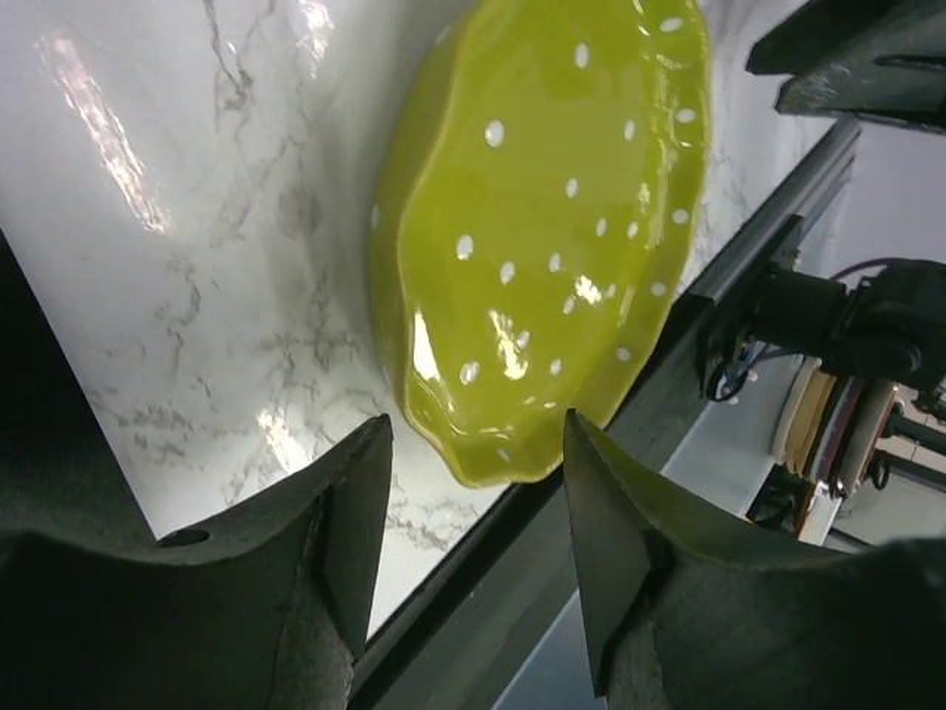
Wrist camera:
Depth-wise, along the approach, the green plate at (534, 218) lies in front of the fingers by 0.09 metres.
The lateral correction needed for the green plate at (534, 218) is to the right.
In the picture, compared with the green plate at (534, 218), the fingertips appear lower.
